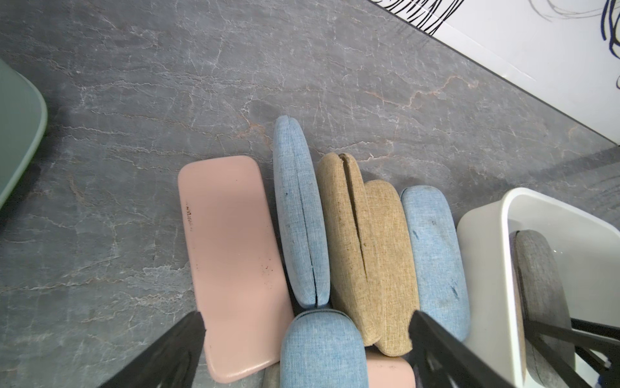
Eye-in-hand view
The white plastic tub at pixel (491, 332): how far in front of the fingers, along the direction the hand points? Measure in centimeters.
7.0
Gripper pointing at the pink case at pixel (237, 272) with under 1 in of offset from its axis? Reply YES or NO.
NO
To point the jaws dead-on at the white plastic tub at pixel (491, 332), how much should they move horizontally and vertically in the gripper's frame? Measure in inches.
7.1 to the right, 4.6 down
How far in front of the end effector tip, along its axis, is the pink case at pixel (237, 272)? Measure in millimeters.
67
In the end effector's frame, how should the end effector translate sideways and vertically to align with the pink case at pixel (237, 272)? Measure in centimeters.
5.6 to the left, 4.1 down
